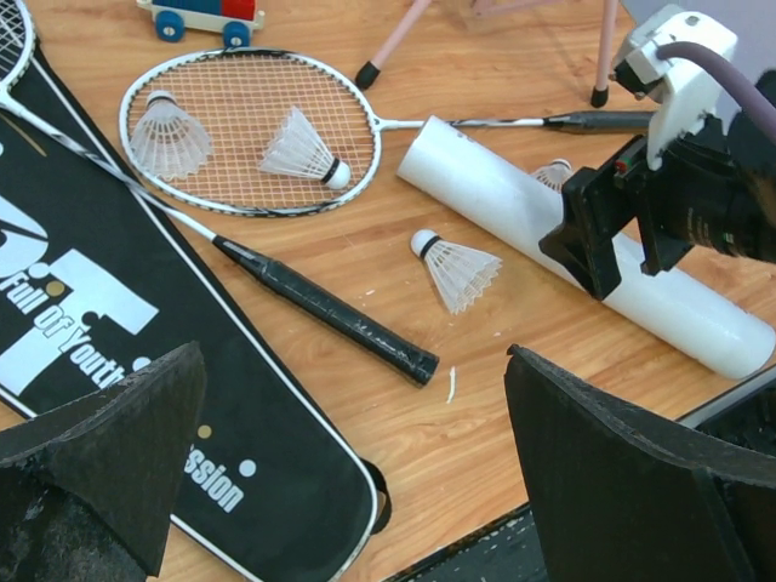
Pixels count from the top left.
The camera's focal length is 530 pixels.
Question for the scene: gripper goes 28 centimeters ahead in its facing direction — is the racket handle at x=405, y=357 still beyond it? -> no
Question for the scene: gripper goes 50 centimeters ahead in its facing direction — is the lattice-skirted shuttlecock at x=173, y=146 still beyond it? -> no
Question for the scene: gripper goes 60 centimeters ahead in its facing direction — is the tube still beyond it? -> no
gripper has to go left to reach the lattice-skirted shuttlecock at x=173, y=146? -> yes
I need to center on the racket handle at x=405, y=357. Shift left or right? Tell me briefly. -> Right, judging by the image.
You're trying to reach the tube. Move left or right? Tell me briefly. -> From what I can see, right.
